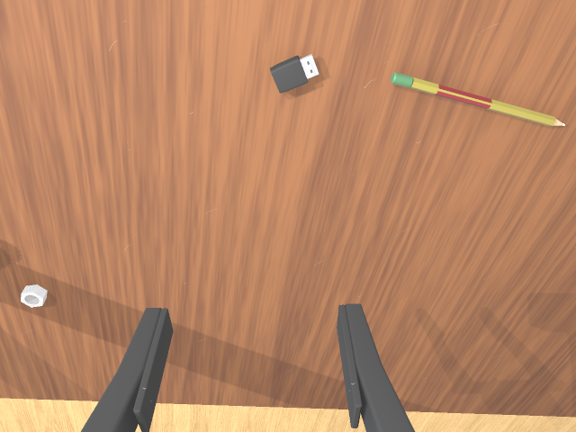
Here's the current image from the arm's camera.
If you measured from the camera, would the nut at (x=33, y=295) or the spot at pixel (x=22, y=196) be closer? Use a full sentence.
Weighing the nut at (x=33, y=295) against the spot at pixel (x=22, y=196) for camera distance, the nearer is the spot at pixel (x=22, y=196).
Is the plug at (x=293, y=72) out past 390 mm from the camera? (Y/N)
N
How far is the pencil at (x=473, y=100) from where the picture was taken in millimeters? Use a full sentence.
Relative to the camera, the pencil at (x=473, y=100) sits at a depth of 315 mm.
